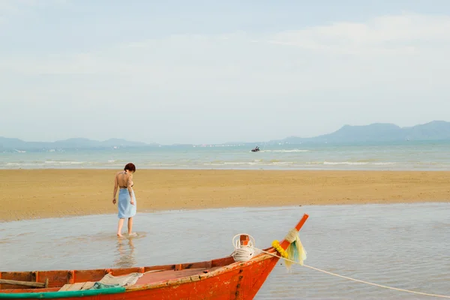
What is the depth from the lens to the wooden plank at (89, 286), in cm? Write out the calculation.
Opposite edges: (81, 290), (96, 281)
Actual size across the line of sight: about 21.6 cm
Size in the image = sqrt((96 - 81)^2 + (290 - 281)^2) = 17 px
Focal length: about 500 px
Distance from the camera = focal length * actual size / size in the image = 500 * 21.6 / 17 = 635.3 cm
